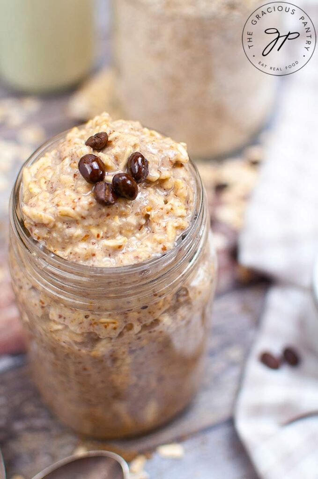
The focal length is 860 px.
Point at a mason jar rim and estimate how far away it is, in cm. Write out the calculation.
Position in the image: (94, 270)
Edge pixels: (11, 218), (191, 245)
Span in pixels = √((191 − 11)² + (245 − 218)²) = 182 px
Actual span ≈ 6.7 cm
Distance from the camera = focal length × actual span / span in pixels = 860 × 6.7 / 182 = 31.7 cm
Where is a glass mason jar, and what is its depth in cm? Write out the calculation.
Position in the image: (115, 327)
Edge pixels: (40, 147), (156, 425)
Span in pixels = √((156 − 40)² + (425 − 147)²) = 301 px
Actual span ≈ 11.9 cm
Distance from the camera = focal length × actual span / span in pixels = 860 × 11.9 / 301 = 34.0 cm
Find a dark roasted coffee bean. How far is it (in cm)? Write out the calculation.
Position in the image: (137, 166)
Edge pixels: (135, 153), (141, 182)
Span in pixels = √((141 − 135)² + (182 − 153)²) = 30 px
Actual span ≈ 1.1 cm
Distance from the camera = focal length × actual span / span in pixels = 860 × 1.1 / 30 = 31.5 cm
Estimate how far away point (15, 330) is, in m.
0.430
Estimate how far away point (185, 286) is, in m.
0.337
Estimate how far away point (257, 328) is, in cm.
44.1
